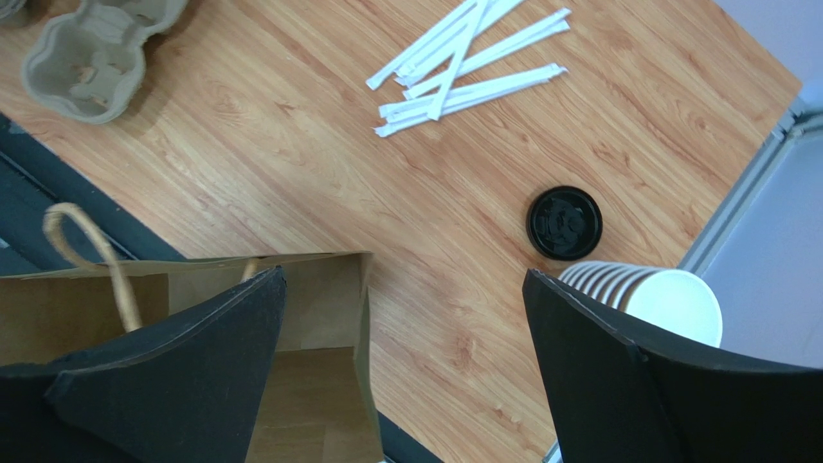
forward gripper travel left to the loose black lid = 247 millimeters
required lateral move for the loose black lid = right
